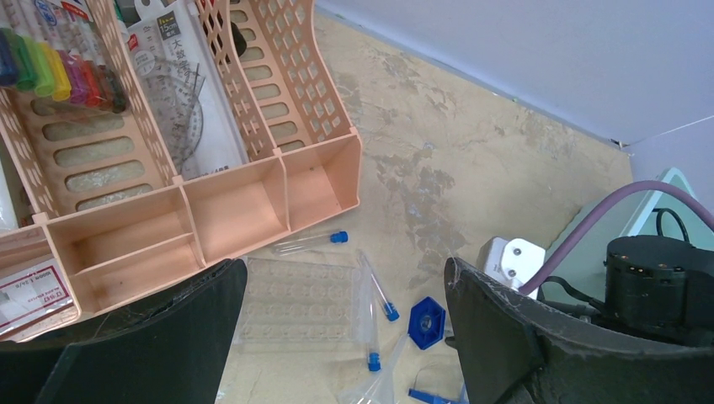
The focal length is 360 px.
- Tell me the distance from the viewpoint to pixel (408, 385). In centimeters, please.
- ~40.3 centimeters
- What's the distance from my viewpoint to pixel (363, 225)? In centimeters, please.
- ~42.5 centimeters
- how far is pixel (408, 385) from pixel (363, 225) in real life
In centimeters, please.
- ~18.7 centimeters
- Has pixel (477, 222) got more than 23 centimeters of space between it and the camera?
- Yes
